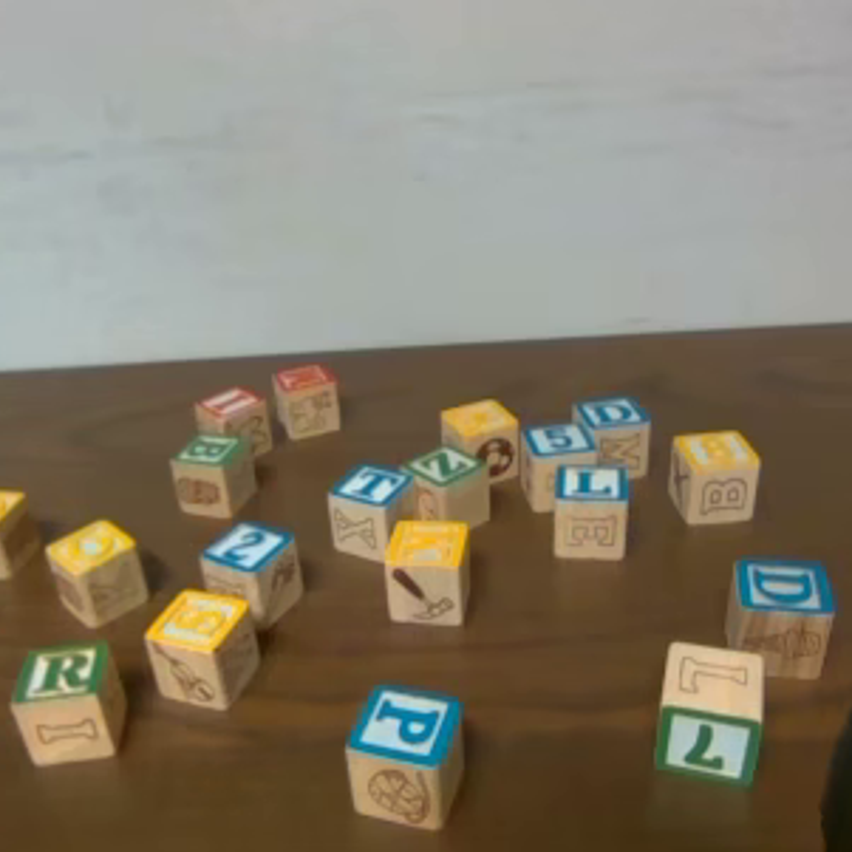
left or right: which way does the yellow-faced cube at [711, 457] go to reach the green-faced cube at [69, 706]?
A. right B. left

B

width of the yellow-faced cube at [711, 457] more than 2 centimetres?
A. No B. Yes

B

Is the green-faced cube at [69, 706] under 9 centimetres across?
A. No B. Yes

B

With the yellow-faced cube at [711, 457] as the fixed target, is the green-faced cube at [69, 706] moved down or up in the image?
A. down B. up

B

